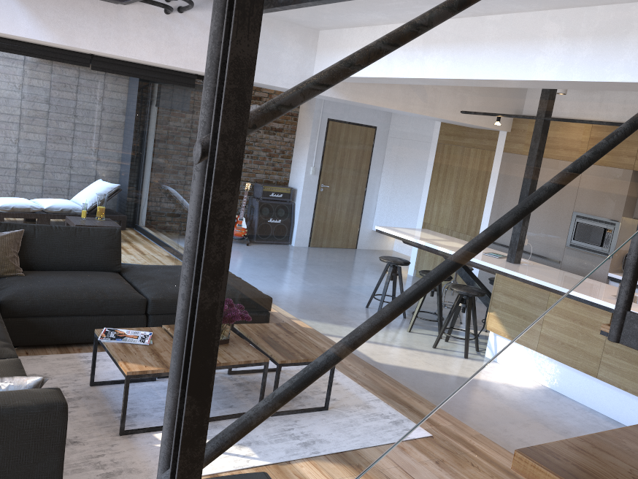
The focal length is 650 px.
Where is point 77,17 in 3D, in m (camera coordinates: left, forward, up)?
(1.97, 5.29, 1.80)

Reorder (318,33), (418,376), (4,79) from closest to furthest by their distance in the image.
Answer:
(318,33), (418,376), (4,79)

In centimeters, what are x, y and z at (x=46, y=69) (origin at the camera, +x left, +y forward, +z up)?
(261, 621, 163)

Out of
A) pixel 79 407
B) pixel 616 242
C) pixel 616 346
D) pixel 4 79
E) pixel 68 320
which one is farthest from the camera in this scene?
pixel 4 79

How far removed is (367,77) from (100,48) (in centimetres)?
532

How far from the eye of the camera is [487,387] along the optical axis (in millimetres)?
5442

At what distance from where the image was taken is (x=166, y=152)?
666cm

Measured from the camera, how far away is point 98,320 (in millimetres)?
4416

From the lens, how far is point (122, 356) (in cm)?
342

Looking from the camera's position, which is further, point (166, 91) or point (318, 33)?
point (166, 91)

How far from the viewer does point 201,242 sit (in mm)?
628

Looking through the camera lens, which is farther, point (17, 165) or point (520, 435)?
point (17, 165)

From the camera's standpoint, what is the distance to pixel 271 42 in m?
0.61

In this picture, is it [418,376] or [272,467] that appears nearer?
[272,467]

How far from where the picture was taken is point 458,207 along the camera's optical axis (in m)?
0.79

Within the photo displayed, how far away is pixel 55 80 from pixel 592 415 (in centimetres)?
567

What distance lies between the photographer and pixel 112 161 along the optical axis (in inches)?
257

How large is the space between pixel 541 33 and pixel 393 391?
0.47 metres

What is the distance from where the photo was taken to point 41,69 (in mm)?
6199

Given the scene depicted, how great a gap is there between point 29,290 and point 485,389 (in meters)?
3.60

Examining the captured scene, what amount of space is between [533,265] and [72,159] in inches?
245

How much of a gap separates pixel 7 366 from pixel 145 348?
0.74 meters

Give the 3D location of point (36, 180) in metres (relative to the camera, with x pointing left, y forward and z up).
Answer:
(2.78, 6.38, 0.58)
